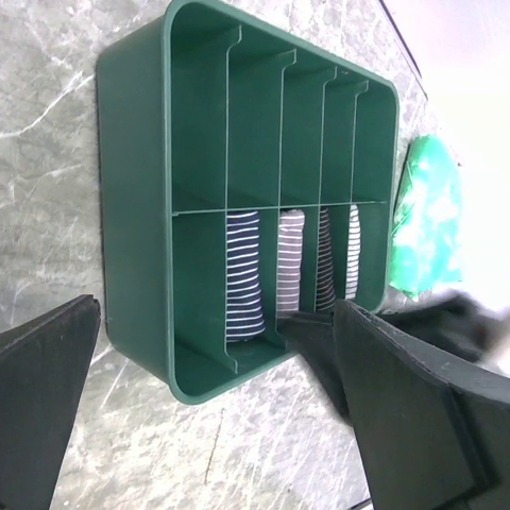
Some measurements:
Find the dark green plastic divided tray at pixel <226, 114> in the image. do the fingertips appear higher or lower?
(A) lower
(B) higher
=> A
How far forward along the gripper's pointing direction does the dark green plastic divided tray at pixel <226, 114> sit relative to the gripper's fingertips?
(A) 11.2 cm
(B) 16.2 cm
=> B
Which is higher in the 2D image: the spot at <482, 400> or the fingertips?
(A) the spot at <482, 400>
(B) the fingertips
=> B
